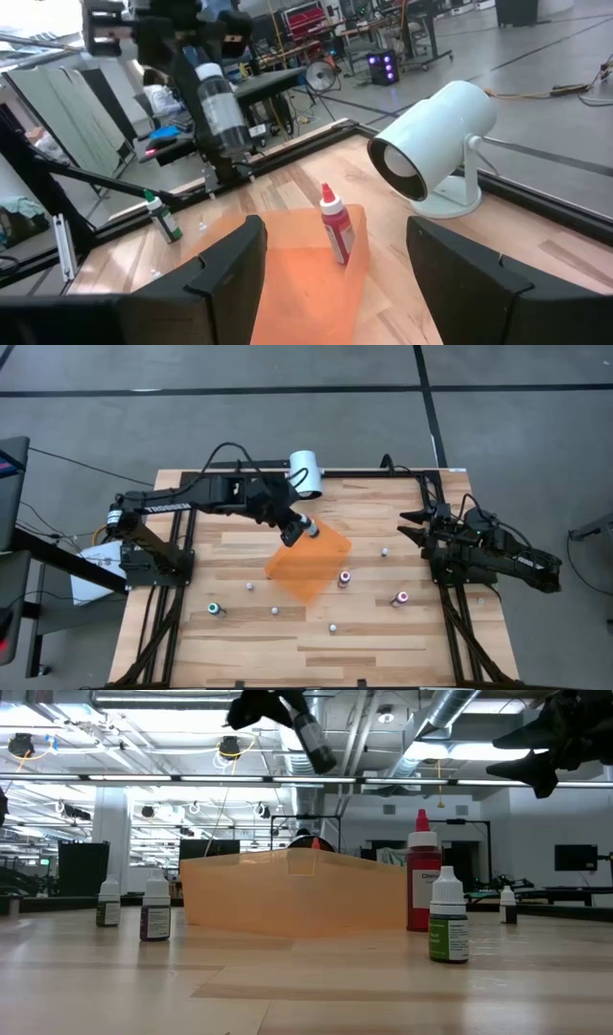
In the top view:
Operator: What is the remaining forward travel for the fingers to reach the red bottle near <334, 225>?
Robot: 25.2 cm
